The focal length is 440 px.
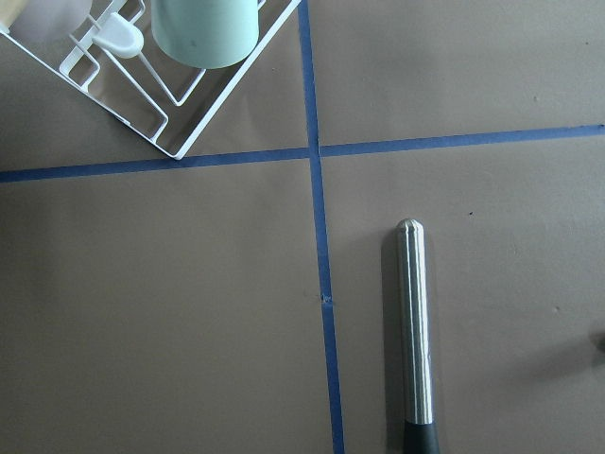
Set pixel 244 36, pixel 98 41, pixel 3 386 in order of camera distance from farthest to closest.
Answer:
pixel 3 386 → pixel 244 36 → pixel 98 41

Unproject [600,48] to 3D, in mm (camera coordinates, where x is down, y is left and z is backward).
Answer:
(-167, -274, -402)

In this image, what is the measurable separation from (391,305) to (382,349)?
0.04 m

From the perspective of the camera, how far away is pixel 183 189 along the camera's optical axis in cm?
39.0

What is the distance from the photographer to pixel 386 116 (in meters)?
0.40

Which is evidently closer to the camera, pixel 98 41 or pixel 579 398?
pixel 98 41

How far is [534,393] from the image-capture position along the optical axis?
15.32 inches

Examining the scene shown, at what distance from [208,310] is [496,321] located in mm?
256

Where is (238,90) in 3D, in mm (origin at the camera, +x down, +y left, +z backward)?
(-125, 58, -395)

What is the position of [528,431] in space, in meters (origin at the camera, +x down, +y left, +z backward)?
(0.179, -0.200, -0.388)

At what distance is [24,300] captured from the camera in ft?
1.26

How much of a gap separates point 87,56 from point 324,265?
0.27 metres

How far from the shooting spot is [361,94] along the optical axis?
1.302ft

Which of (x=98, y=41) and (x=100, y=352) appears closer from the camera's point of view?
(x=98, y=41)

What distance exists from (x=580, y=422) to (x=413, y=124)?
12.00 inches

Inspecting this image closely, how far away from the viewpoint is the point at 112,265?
38.6 centimetres

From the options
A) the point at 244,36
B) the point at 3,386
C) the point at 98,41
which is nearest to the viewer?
the point at 98,41

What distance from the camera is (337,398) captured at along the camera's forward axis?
386 mm

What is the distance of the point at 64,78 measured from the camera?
15.01 inches

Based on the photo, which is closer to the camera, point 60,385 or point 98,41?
point 98,41

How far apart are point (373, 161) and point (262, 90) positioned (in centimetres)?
11.9

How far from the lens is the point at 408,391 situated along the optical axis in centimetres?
37.3

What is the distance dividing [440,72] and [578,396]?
31.6 cm
